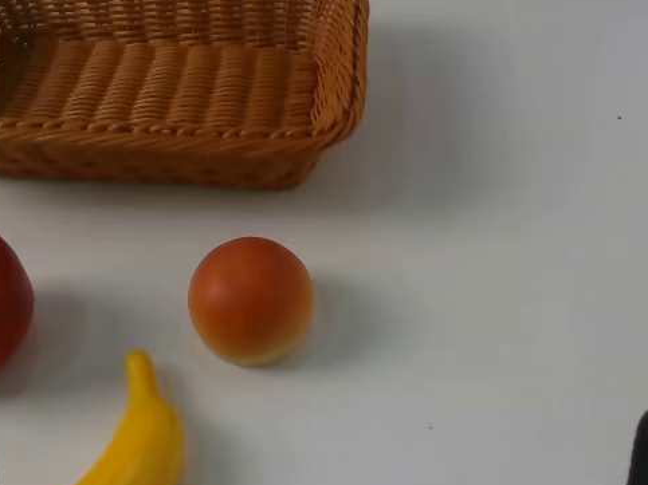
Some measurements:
greater camera distance (the surface at x=62, y=153, the banana at pixel x=117, y=474) ... The surface at x=62, y=153.
the surface at x=226, y=249 depth (from camera) ... 41.9 cm.
the round orange-red fruit at pixel x=251, y=299 distance from viewpoint ... 40.1 cm.
camera range to the surface at x=51, y=257 ... 48.0 cm.
the surface at x=628, y=205 z distance from camera ... 51.7 cm.
the surface at x=290, y=38 camera depth ... 61.0 cm.
camera depth of the surface at x=54, y=311 ... 45.4 cm.
range the banana at pixel x=117, y=474 to the round orange-red fruit at pixel x=251, y=299 ... 10.2 cm.
